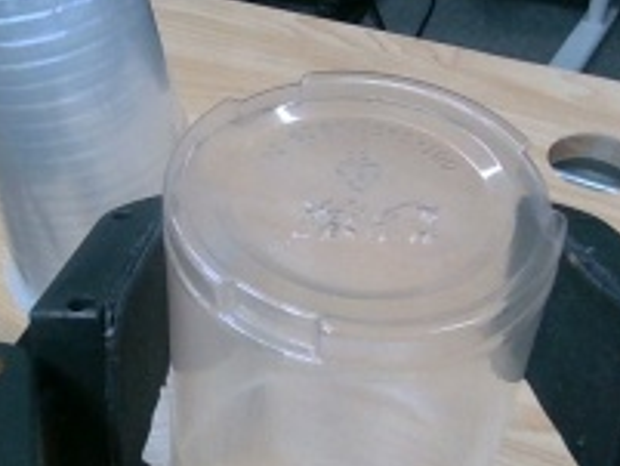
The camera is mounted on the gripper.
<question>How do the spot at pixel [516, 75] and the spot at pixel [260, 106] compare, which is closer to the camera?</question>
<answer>The spot at pixel [260, 106]</answer>
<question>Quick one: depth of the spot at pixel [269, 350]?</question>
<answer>7.5 centimeters</answer>
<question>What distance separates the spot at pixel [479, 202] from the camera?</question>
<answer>8.7 centimeters</answer>
